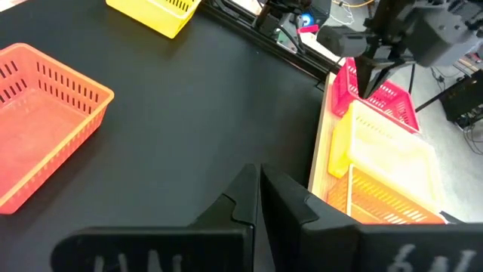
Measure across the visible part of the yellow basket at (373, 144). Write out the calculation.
Physical size ≈ 14.9 cm
Edge pixels: (333, 135), (436, 163)
Size in pixels = √((436 - 333)² + (163 - 135)²) = 107 px
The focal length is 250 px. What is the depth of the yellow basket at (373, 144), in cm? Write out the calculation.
Distance = focal length × physical size / size in pixels = 250 × 14.9 / 107 = 34.8 cm
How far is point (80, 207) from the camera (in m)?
0.25
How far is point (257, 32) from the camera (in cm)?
53.3
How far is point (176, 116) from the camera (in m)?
0.35
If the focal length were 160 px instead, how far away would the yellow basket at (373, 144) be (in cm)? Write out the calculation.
Distance = focal length × physical size / size in pixels = 160 × 14.9 / 107 = 22.3 cm
